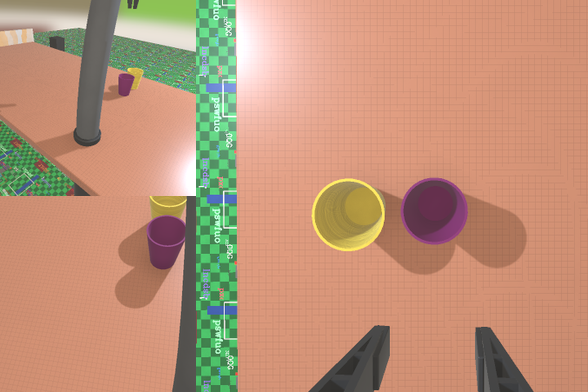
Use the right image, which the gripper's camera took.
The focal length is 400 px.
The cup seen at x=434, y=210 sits 36.4 cm from the gripper's fingertips.
